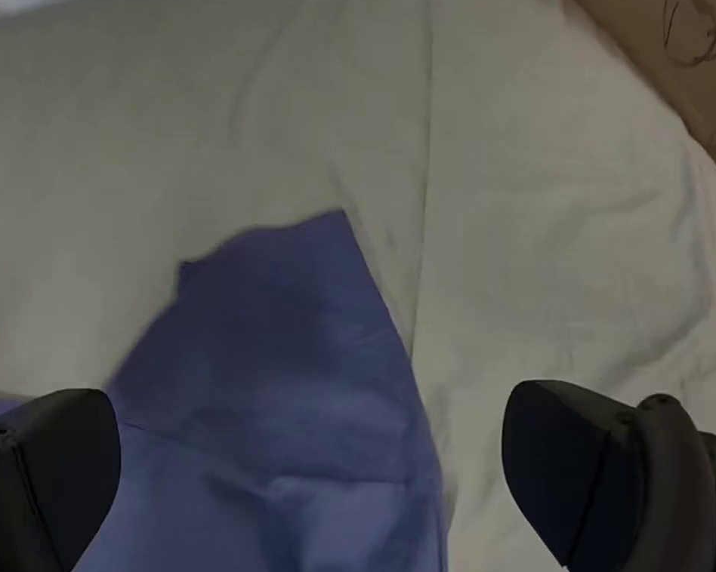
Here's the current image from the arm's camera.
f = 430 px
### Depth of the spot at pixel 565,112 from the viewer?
Looks like 0.433 metres.

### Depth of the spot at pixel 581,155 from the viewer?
Looks like 0.395 metres.

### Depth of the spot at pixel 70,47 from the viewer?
Looks like 0.500 metres.

